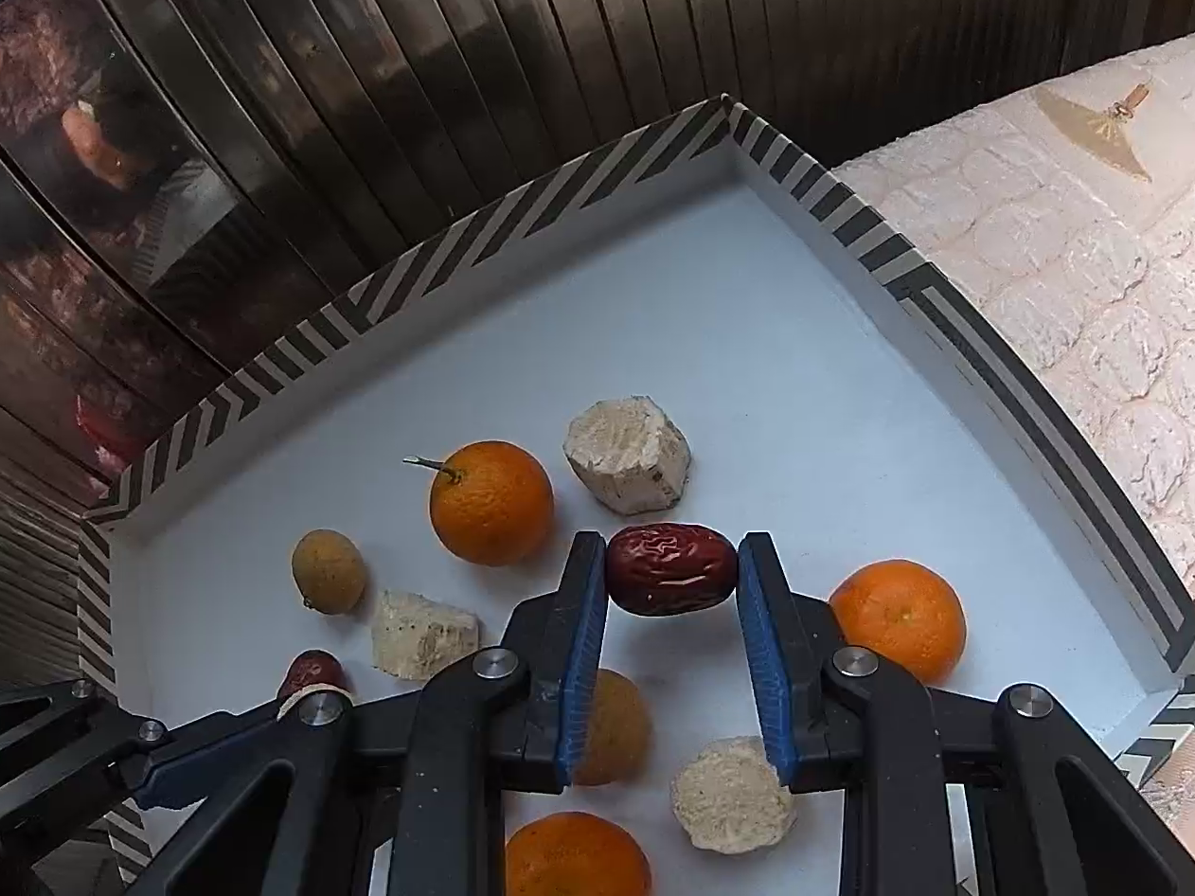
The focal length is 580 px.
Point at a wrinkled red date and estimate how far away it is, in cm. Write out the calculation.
Location: (664, 566)
Edges: (671, 523), (671, 614)
Size in pixels = 614 − 523 = 91 px
Physical size ≈ 1.9 cm
Distance from the camera = focal length × physical size ÷ size in pixels = 580 × 1.9 ÷ 91 = 12.1 cm
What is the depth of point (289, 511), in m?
0.180
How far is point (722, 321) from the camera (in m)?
0.178
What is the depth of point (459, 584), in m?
0.154
